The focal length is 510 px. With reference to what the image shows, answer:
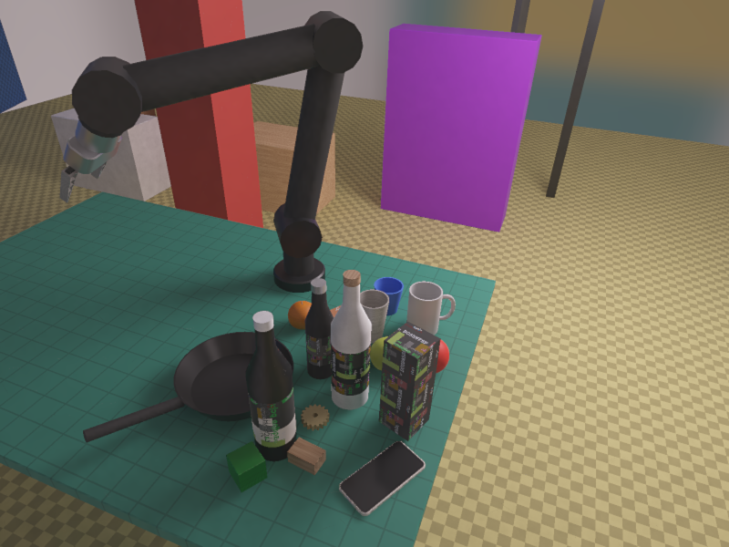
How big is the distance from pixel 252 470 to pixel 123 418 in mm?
259

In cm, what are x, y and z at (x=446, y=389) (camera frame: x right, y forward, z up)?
(17.2, 106.8, -24.5)

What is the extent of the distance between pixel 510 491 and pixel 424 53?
2129 mm

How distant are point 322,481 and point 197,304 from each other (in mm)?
612

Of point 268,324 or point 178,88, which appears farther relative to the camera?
point 178,88

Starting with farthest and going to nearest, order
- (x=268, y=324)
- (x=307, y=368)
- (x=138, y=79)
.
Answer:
(x=307, y=368) > (x=138, y=79) > (x=268, y=324)

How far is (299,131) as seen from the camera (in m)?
1.17

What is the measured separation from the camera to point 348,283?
0.88m

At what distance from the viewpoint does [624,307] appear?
2.42 meters

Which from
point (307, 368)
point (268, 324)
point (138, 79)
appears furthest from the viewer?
point (307, 368)

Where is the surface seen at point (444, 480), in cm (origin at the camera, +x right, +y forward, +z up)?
(25.5, 161.9, -66.3)

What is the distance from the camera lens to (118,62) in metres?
0.91

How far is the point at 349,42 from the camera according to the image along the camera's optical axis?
3.434 feet

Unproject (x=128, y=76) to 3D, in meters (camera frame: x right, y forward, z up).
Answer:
(-0.409, 0.879, 0.343)

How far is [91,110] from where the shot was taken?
861 millimetres

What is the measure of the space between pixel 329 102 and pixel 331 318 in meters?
0.48

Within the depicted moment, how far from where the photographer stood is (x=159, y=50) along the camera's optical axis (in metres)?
1.91

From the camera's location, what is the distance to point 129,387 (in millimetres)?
1049

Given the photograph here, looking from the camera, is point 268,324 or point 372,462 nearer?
point 268,324

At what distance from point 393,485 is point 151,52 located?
182.2 cm

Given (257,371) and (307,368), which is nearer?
(257,371)

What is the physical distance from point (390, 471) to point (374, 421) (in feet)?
0.39

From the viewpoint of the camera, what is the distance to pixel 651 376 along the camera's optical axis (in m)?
2.04
